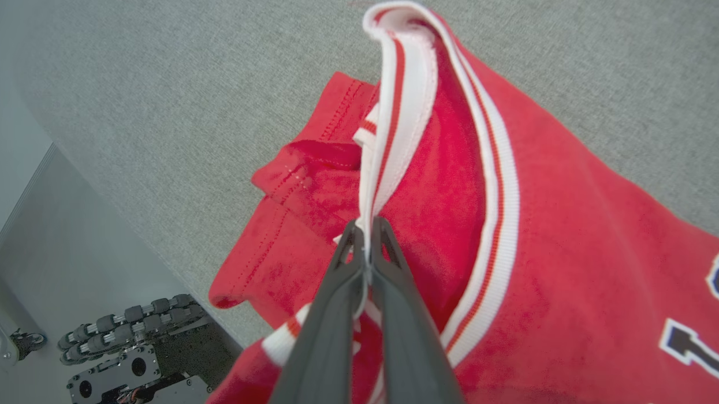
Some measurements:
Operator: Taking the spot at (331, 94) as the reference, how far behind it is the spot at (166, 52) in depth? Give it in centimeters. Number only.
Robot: 5.0
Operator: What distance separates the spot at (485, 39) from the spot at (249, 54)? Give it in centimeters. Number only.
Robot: 14.5
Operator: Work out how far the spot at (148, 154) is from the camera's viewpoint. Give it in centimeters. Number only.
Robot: 20.0
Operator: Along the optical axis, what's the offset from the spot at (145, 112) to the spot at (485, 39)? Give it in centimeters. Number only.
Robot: -4.4
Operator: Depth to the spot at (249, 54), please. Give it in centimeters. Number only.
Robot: 18.5
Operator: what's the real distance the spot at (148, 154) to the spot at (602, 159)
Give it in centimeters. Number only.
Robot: 27.7
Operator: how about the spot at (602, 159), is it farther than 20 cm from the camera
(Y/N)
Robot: N
